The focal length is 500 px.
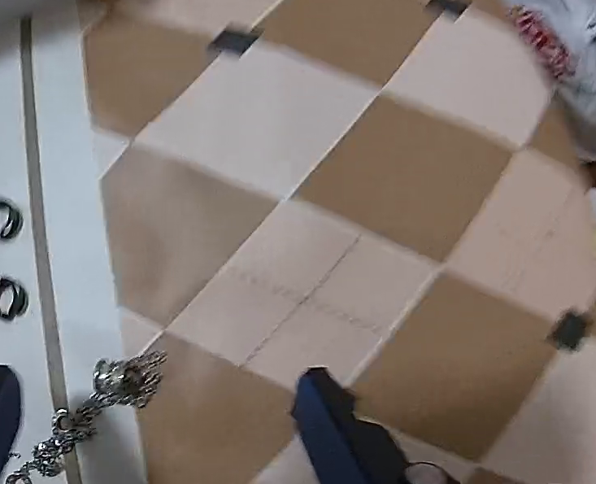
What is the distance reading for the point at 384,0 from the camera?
0.170 m

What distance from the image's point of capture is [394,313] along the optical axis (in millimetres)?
143

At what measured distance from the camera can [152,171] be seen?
14.9 cm

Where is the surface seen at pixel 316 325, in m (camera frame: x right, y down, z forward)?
(0.006, 0.023, 0.141)

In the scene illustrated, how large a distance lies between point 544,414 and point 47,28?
8.64 inches

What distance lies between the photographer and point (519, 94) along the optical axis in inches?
6.43

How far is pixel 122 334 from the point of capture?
0.137m

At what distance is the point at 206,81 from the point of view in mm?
158

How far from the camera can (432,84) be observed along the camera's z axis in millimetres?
162

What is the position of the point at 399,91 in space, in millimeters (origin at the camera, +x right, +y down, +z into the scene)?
(36, -49, 160)

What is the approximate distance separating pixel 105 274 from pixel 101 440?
50mm

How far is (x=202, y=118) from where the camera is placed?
0.507 ft

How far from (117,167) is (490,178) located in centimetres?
12.0

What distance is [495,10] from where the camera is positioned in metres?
0.172

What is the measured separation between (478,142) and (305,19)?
2.85 inches

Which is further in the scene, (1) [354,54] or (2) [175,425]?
(1) [354,54]

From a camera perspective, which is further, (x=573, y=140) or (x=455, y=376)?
(x=573, y=140)

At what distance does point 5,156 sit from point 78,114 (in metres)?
0.030

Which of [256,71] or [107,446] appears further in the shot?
[256,71]

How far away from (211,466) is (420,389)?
0.207ft

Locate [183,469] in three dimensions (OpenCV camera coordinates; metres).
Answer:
(-0.029, 0.064, 0.129)
